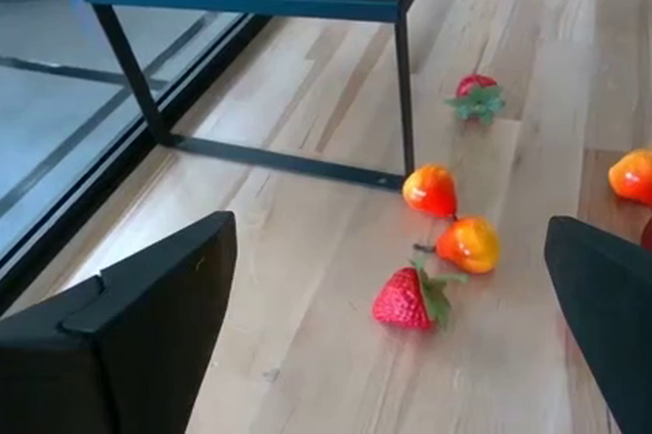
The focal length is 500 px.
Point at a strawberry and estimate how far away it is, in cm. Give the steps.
Position in the image: (412, 307)
Edges: (383, 285), (449, 308)
Span in pixels = sqrt((449 - 383)^2 + (308 - 285)^2) = 70 px
Physical span ≈ 3.5 cm
Depth = focal length * physical span / span in pixels = 500 * 3.5 / 70 = 25.0 cm
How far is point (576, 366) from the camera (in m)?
0.24
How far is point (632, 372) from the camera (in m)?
0.08
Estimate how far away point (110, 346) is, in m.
0.06
